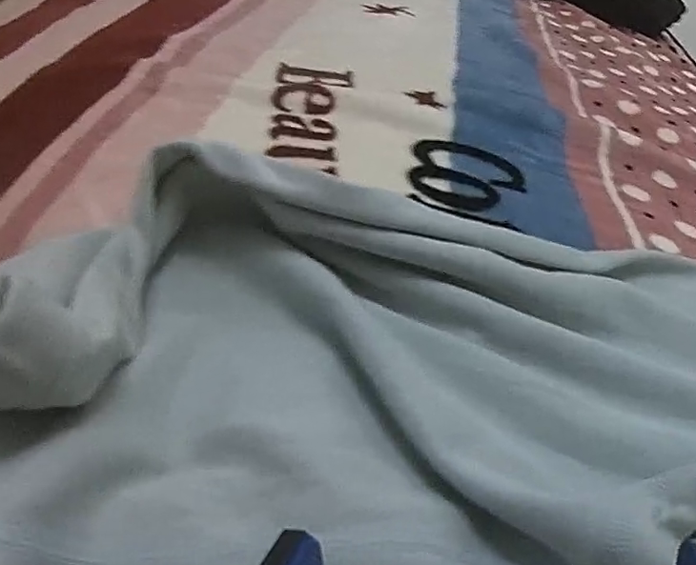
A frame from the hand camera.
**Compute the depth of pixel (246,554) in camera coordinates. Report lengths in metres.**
0.134

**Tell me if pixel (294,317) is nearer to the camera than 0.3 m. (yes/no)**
Yes

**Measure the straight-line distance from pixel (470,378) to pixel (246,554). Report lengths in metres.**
0.094

